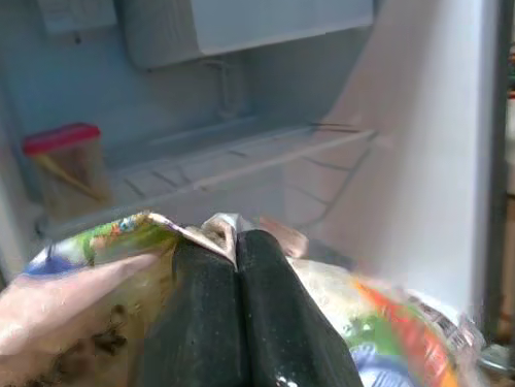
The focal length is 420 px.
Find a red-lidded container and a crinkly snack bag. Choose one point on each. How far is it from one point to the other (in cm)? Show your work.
Red-lidded container: at (66, 165), depth ≈ 35.9 cm
Crinkly snack bag: at (70, 300), depth ≈ 8.8 cm
Difference in the image plane ≈ 10.2 cm
Depth difference = 35.9 − 8.8 = 27.1 cm
Straight-line distance = √(difference in the image plane² + depth difference²) = √(10.2² + 27.1²) = 29.0 cm
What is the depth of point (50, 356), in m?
0.090
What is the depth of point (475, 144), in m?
0.342
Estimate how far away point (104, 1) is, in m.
0.527
